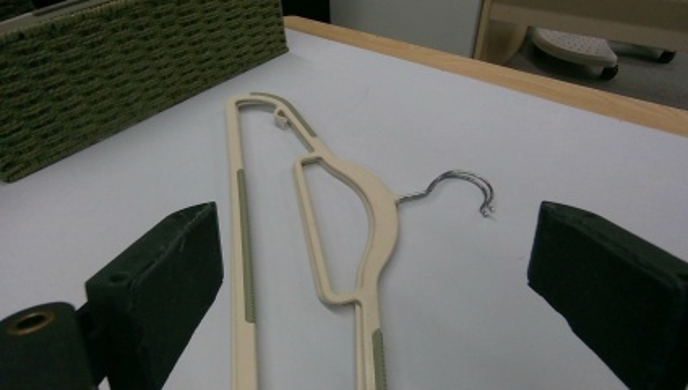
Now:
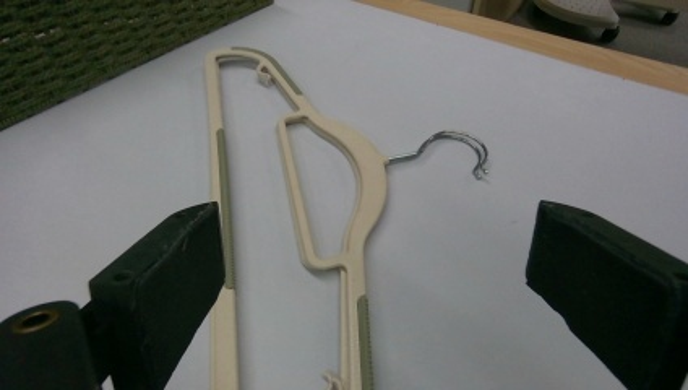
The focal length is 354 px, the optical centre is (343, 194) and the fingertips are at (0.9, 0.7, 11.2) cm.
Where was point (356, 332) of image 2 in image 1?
[372, 366]
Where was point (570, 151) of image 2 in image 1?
[572, 190]
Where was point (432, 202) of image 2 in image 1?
[442, 239]
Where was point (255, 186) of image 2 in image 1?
[273, 223]
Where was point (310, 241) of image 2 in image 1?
[326, 276]
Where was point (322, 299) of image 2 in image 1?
[338, 333]
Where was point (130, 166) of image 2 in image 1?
[156, 204]
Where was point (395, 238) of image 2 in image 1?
[407, 273]
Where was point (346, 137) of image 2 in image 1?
[358, 176]
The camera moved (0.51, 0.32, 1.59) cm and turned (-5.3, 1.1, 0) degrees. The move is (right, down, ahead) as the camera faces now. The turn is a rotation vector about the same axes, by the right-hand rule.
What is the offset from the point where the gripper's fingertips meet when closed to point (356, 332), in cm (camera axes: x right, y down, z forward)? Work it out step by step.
Same point in image 1: (372, 366)
Lens distortion: small
Without the rotation = (372, 366) rotated by (5.3, -1.1, 0) degrees = (364, 327)
Shift in x = 364 - 356 = 8 px, too small to triangulate
Estimated depth: about 19.1 cm
Right of the camera = (x - centre x) * depth / focal length = (356 - 343) * 19.1 / 354 = 0.7 cm
Down from the camera = (y - centre y) * depth / focal length = (332 - 194) * 19.1 / 354 = 7.4 cm
Offset = (right, down, depth) - fingertips = (0.7, 7.4, 19.1) - (0.9, 0.7, 11.2) = (-0.2, 6.7, 7.9) cm
Between the fingers? no
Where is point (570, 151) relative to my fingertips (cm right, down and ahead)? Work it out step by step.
Same point in image 1: (572, 190)
Lens distortion: small
Without the rotation = (572, 190) rotated by (5.3, -1.1, 0) degrees = (564, 157)
Shift in x = 564 - 570 = -6 px, too small to triangulate
Estimated depth: about 27.3 cm
Right of the camera: about 17.7 cm
Down from the camera: about -3.3 cm
Offset = (right, down, depth) - fingertips = (17.7, -3.3, 27.3) - (0.9, 0.7, 11.2) = (16.8, -4.0, 16.1) cm
Between the fingers? no
